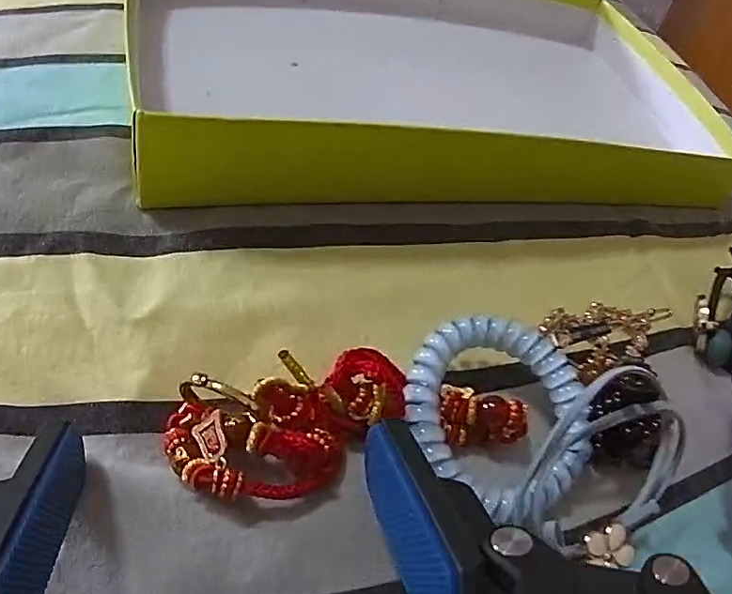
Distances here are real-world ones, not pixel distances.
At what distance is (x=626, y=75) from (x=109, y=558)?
0.350 m

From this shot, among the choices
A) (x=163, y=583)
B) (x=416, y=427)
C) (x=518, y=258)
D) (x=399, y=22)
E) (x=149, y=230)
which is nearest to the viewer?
(x=163, y=583)

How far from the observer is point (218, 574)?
10.8 cm

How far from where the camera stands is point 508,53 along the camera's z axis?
11.17 inches

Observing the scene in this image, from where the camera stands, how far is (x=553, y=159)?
18.9 centimetres

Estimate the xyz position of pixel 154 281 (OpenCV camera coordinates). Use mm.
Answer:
(-55, -4, 145)

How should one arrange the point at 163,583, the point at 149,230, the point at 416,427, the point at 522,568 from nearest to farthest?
1. the point at 522,568
2. the point at 163,583
3. the point at 416,427
4. the point at 149,230

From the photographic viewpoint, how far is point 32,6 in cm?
21.5

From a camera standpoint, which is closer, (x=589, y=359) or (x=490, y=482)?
(x=490, y=482)

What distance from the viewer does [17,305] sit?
128 millimetres

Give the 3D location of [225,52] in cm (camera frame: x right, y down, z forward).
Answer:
(-5.4, -10.1, 21.7)

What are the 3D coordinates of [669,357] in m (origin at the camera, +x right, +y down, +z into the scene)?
(0.111, 0.022, 0.187)

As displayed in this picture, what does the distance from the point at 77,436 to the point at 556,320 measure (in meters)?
0.141

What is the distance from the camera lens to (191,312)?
0.143m

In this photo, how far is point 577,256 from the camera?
0.202m

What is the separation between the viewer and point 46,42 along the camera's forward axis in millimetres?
199

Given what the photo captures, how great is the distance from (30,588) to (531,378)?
13.7 cm

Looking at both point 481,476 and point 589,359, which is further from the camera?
point 589,359

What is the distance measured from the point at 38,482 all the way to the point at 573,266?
0.179 meters

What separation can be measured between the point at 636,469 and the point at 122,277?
0.520 feet

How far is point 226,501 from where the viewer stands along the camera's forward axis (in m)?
0.118

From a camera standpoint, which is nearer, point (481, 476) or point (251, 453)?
point (251, 453)
